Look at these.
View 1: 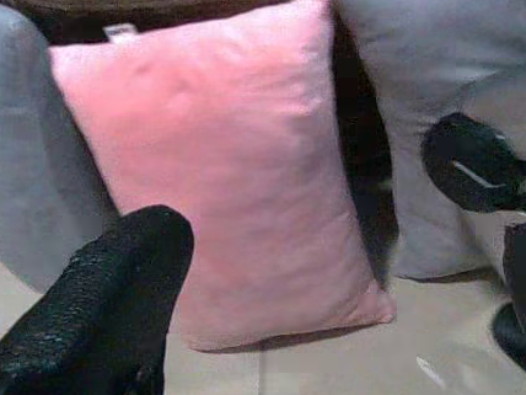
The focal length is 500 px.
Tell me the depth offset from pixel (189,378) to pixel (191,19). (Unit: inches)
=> Approx. -6.7 in
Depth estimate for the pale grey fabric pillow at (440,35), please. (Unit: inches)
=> Approx. 15.5 in
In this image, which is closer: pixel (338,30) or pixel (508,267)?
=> Pixel (508,267)
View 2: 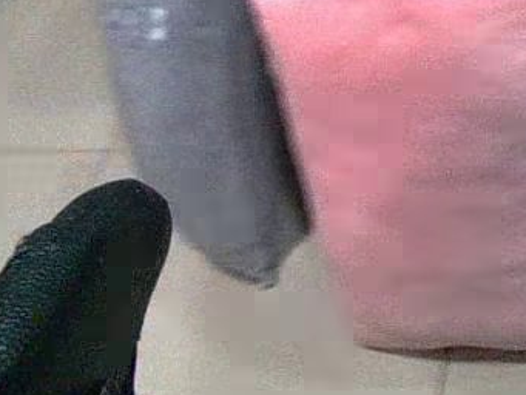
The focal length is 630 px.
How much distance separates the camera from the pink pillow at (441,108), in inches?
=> Approx. 17.6 in
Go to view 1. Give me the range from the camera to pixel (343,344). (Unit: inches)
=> Approx. 25.2 in
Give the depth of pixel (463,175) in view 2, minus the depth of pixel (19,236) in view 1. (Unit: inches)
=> -5.8 in
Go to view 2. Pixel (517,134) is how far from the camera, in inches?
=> Approx. 17.3 in
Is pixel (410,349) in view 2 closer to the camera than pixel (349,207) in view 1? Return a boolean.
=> False
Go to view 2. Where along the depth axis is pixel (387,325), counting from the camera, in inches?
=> Approx. 24.2 in
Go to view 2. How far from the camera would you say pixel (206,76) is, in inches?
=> Approx. 22.7 in
